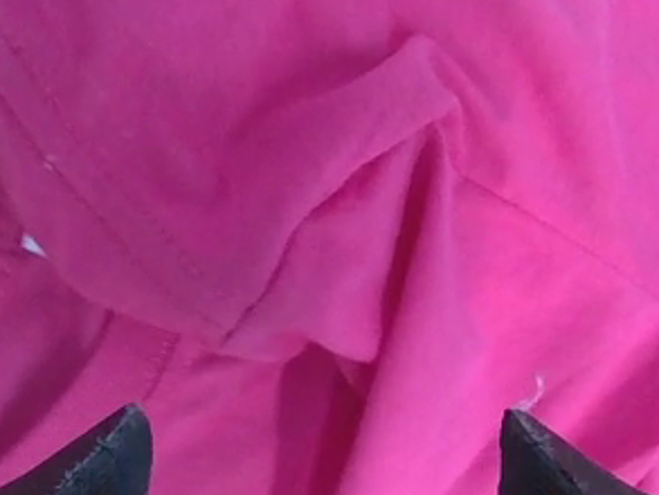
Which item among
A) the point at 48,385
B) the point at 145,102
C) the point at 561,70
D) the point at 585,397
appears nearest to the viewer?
the point at 145,102

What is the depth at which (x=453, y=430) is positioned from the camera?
0.236 meters

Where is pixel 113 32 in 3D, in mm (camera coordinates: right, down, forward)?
(-42, -42, 175)

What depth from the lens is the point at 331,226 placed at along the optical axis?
0.640 ft

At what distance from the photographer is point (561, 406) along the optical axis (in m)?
0.252

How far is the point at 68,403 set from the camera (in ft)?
0.667

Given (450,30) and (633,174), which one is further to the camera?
(633,174)

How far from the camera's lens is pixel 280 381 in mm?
228

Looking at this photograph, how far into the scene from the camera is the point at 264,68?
19.3cm

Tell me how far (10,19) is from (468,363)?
140mm

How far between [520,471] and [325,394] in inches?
4.15

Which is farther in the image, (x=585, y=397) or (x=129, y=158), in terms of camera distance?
(x=585, y=397)

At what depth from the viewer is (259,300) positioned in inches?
7.24

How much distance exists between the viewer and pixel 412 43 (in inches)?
8.26

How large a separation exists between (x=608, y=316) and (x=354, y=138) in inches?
4.07

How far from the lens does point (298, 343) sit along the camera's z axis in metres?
0.209

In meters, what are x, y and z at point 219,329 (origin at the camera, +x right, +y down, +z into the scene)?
(-0.023, 0.017, 0.183)

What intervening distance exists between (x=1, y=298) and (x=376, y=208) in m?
0.087

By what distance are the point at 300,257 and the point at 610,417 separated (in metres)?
0.123

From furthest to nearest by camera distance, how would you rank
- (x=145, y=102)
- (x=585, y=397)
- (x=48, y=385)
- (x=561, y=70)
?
(x=585, y=397) > (x=561, y=70) > (x=48, y=385) > (x=145, y=102)

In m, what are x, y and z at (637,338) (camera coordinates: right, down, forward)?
(0.090, 0.027, 0.254)

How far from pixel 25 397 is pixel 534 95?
5.86 inches

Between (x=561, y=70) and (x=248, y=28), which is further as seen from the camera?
(x=561, y=70)
